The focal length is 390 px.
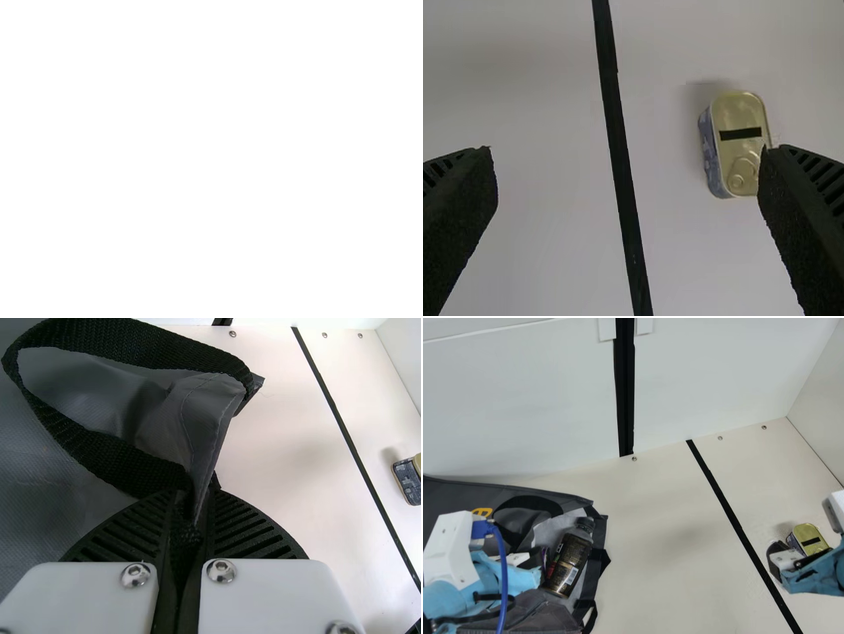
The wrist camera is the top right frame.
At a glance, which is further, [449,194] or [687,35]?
[687,35]

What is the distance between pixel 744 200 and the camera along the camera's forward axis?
15.77 inches

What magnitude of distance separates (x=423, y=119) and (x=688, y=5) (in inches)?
11.74

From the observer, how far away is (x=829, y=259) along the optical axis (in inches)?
2.80

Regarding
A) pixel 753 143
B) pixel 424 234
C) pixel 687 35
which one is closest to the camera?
pixel 424 234

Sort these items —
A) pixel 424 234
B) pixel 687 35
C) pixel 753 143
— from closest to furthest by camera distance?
pixel 424 234 < pixel 753 143 < pixel 687 35

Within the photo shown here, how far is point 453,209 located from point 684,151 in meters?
0.322

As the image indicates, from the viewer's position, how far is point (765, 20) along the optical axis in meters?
0.445

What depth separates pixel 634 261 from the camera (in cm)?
37.3

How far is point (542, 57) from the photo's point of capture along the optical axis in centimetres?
39.6

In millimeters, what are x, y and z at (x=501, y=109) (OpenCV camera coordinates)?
(-127, -47, 381)

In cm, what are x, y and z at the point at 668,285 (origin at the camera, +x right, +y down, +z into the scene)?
(3.3, 11.9, 37.4)

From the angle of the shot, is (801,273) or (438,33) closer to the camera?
(801,273)

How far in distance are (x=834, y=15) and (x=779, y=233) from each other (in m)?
0.465

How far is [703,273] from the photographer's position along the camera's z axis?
38.1 cm

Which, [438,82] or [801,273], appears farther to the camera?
[438,82]

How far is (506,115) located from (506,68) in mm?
48

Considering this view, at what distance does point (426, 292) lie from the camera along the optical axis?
0.081m

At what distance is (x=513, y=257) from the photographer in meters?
0.359

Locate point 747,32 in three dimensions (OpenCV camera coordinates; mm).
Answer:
(133, -146, 439)

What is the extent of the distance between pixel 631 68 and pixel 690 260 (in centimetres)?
20.3

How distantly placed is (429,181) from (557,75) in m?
0.311

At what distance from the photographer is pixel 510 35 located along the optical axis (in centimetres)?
39.6
